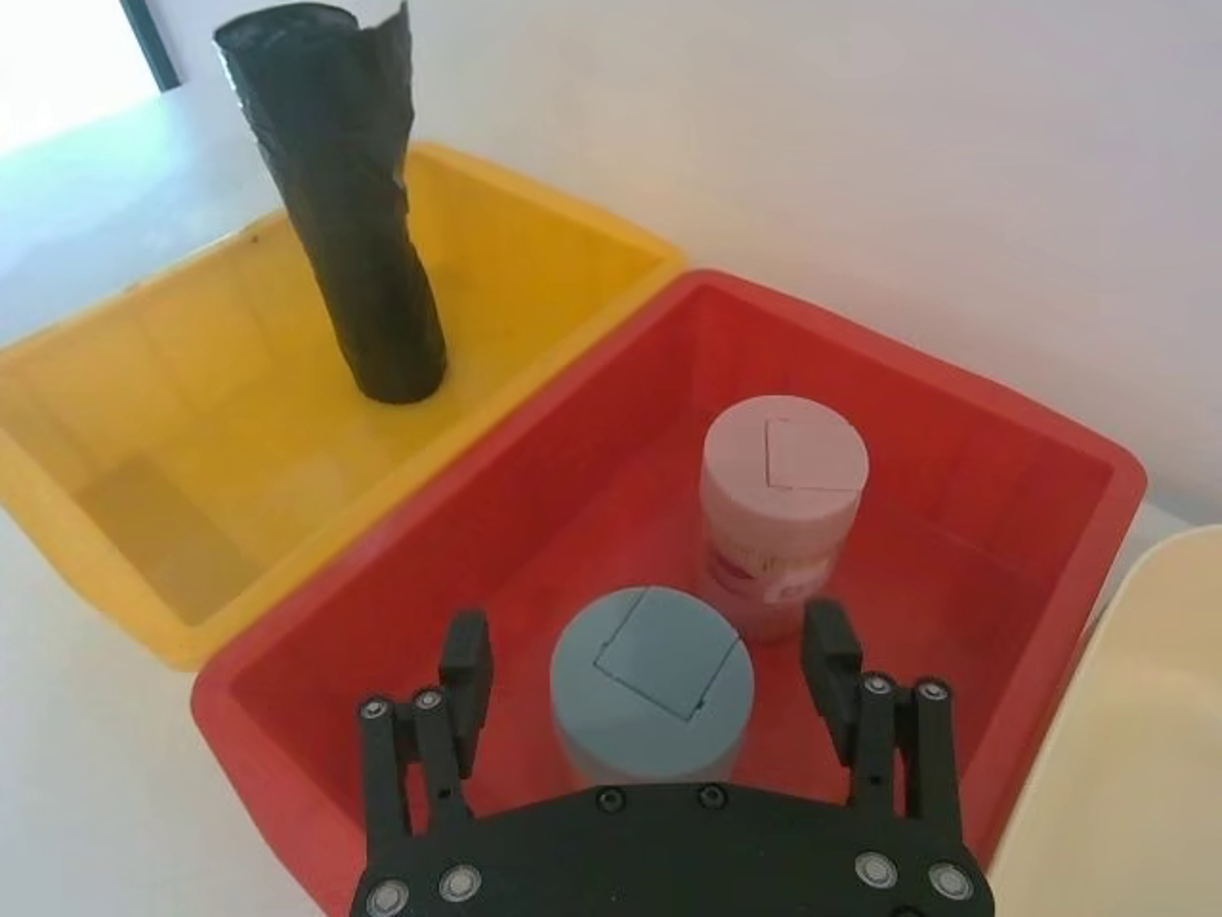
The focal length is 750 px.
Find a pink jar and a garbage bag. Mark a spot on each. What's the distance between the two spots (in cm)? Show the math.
Pink jar: pixel (787, 463), depth ≈ 21.8 cm
Garbage bag: pixel (319, 81), depth ≈ 22.6 cm
Offset in the image plane ≈ 18.1 cm
Depth offset = 22.6 - 21.8 = 0.8 cm
Straight-line distance = √(offset in the image plane² + depth offset²) = √(18.1² + 0.8²) = 18.1 cm
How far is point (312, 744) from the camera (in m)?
0.222
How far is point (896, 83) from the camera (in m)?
0.288
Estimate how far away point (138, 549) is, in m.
0.311
